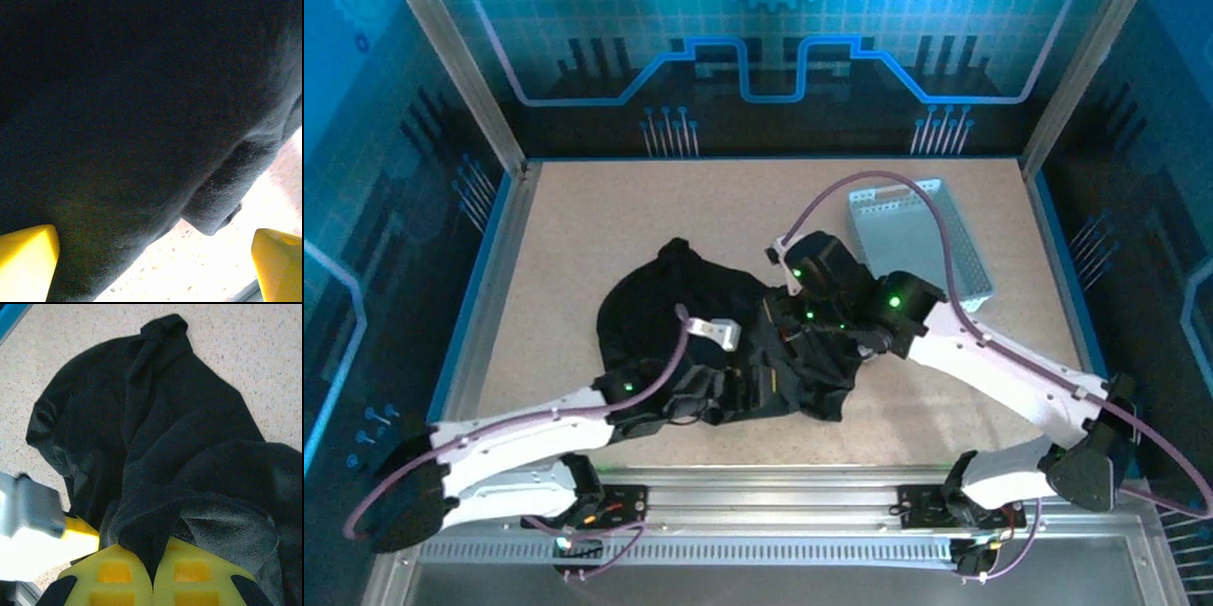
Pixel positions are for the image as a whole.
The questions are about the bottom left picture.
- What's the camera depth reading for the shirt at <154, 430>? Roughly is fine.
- roughly 0.33 m
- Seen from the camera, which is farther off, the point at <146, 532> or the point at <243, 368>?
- the point at <243, 368>
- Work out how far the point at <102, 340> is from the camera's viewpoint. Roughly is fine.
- roughly 0.45 m
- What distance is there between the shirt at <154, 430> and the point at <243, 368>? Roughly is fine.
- roughly 0.17 m
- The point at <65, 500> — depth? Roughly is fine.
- roughly 0.37 m
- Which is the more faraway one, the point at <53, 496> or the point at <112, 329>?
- the point at <112, 329>
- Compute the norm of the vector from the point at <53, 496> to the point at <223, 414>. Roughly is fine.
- roughly 0.26 m
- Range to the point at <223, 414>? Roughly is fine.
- roughly 0.33 m
